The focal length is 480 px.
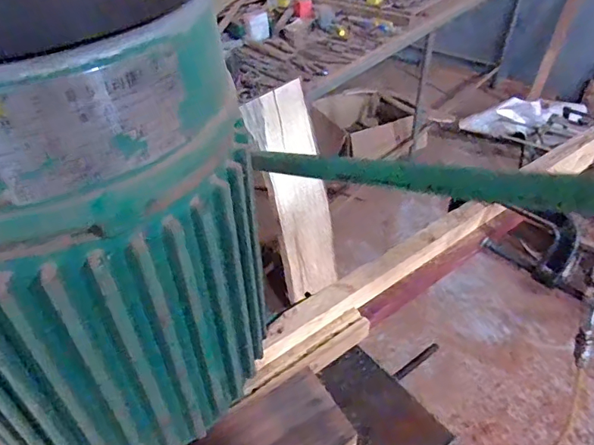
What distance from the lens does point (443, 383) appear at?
1540mm

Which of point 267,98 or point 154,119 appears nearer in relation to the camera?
point 154,119

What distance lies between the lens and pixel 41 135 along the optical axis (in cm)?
15.9

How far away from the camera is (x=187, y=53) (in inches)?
7.59

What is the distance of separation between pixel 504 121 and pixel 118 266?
2.680 m

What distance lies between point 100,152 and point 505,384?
1648 millimetres

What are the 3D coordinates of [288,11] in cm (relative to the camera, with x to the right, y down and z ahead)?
(-3.5, -84.7, 191.1)

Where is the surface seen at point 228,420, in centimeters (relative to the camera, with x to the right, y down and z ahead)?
(-7.2, 20.8, 49.9)

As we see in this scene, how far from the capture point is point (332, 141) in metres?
2.364

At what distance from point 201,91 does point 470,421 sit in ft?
4.943

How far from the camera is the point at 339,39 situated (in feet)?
5.961

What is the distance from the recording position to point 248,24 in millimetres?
1782

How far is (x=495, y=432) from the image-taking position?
55.36 inches

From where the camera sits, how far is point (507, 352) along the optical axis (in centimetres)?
162.2

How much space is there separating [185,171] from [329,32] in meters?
1.794

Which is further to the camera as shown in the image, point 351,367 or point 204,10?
point 351,367

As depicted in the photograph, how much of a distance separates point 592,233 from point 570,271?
1.425m

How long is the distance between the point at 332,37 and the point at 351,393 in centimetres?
155.6

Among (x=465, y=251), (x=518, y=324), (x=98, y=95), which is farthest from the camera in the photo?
(x=518, y=324)

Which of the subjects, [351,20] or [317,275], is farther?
[351,20]

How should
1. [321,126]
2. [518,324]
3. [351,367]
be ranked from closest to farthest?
[351,367], [518,324], [321,126]

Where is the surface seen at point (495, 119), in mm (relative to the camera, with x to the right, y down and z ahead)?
(1062, -550, 2546)

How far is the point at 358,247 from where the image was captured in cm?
207.1
